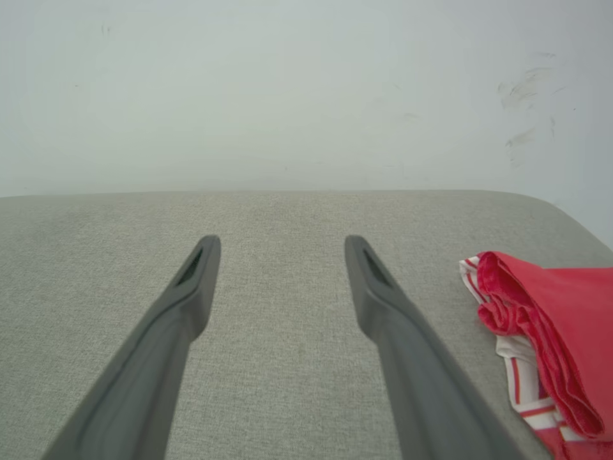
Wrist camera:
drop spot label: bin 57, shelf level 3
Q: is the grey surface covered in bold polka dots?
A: No, the grey surface is plain, with no polka dots.
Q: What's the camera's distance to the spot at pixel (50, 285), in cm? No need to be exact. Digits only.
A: 31
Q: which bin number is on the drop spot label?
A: The label says bin 57.
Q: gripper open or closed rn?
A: The gripper is open, with a clear gap between its two fingers.
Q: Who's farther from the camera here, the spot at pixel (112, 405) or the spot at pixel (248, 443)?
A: spot at pixel (248, 443)
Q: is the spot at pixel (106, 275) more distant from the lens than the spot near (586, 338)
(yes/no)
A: yes
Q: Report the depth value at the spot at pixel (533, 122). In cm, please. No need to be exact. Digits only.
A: 59
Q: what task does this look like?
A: Probably picking up or folding cloth
